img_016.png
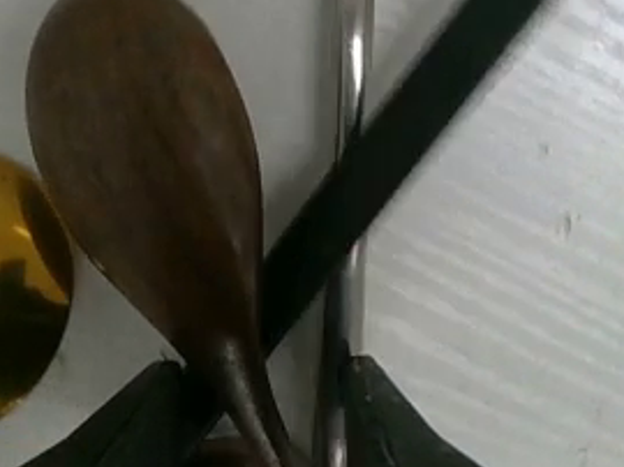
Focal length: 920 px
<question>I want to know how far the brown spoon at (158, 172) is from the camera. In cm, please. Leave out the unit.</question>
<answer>12</answer>
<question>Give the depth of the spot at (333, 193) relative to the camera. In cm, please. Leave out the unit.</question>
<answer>15</answer>
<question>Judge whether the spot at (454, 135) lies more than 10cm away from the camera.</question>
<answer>yes</answer>
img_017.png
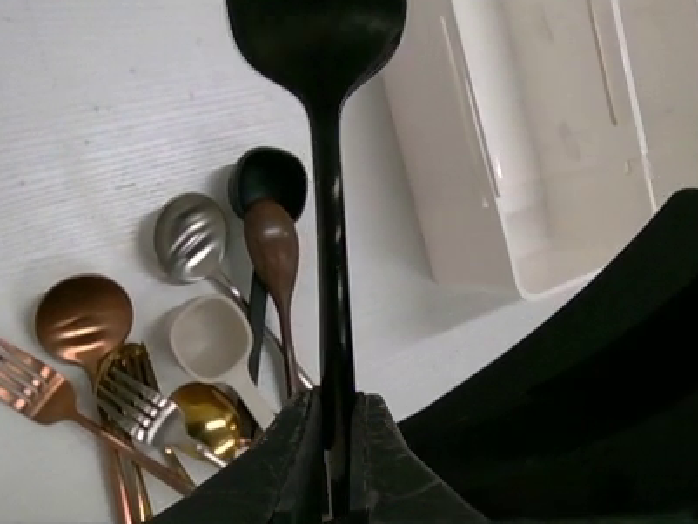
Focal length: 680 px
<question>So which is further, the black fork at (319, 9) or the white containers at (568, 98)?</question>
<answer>white containers</answer>
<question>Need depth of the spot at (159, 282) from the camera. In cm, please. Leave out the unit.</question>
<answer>39</answer>
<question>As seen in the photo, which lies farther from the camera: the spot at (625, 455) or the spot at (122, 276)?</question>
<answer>spot at (122, 276)</answer>
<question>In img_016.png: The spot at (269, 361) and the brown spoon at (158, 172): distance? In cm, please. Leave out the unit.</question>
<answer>5</answer>
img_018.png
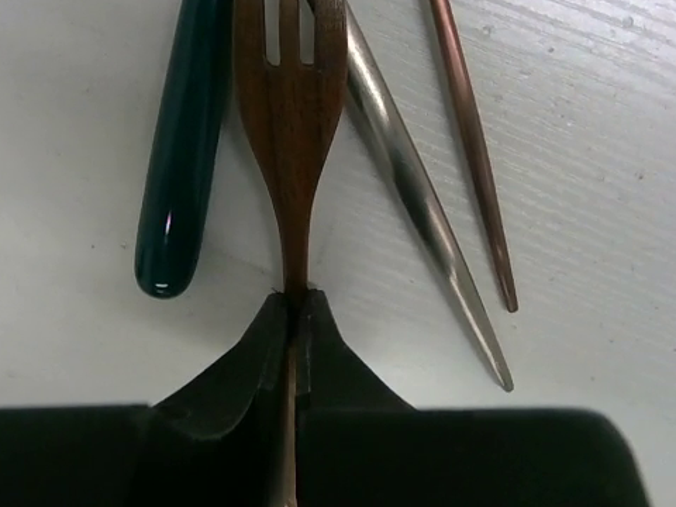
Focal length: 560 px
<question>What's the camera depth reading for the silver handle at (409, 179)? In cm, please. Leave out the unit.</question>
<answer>14</answer>
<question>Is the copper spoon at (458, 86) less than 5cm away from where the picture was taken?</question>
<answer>no</answer>
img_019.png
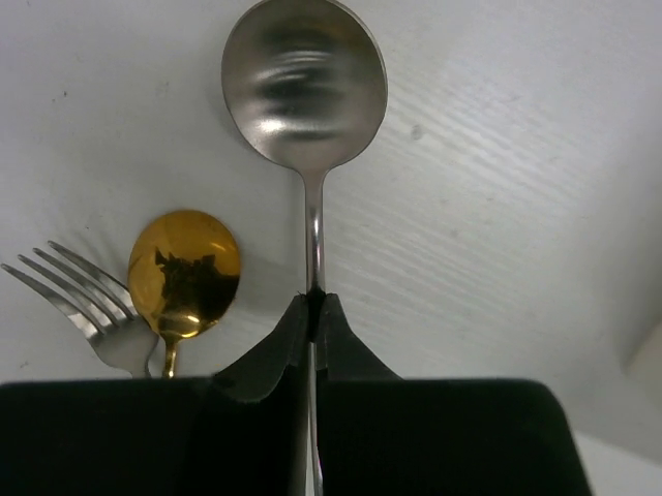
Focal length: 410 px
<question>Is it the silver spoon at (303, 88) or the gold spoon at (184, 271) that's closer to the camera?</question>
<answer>silver spoon</answer>
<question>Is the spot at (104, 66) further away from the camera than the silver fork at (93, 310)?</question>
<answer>no</answer>
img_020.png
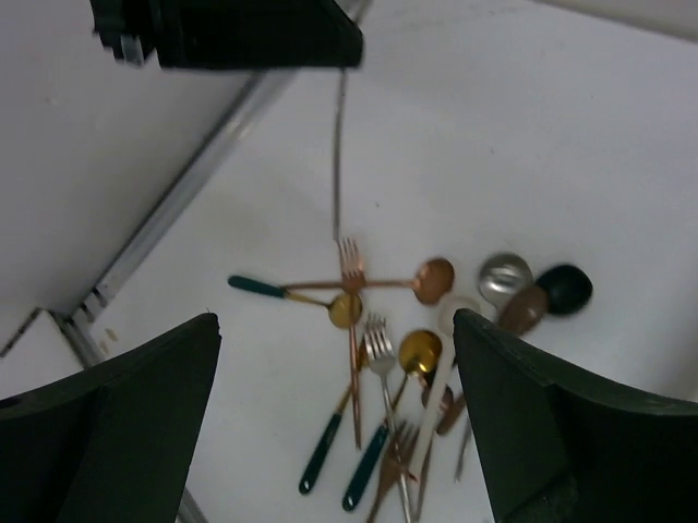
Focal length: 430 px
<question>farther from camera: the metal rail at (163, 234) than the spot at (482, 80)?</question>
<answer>yes</answer>
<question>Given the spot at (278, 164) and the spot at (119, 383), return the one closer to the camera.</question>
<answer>spot at (119, 383)</answer>
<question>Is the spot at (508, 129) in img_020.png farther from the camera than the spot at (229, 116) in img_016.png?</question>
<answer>yes</answer>
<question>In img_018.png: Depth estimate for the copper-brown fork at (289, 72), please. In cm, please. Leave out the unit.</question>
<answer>12</answer>
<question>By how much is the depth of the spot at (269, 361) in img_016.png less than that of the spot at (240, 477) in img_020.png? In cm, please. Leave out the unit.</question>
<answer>30</answer>
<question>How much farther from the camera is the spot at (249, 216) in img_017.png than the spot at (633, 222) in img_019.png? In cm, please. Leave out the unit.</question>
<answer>23</answer>
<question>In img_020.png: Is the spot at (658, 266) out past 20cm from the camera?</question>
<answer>yes</answer>
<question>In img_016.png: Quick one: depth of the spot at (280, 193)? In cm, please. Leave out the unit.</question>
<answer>15</answer>
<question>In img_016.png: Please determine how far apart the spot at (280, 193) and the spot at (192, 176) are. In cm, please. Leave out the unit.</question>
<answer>3</answer>
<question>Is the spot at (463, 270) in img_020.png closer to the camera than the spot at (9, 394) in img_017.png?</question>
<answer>no</answer>
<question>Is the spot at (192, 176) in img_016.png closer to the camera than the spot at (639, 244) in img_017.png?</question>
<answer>yes</answer>
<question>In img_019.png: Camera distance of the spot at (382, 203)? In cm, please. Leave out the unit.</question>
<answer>15</answer>
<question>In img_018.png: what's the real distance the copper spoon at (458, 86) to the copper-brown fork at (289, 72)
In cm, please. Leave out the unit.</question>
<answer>4</answer>
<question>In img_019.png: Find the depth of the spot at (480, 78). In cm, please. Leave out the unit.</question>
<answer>14</answer>
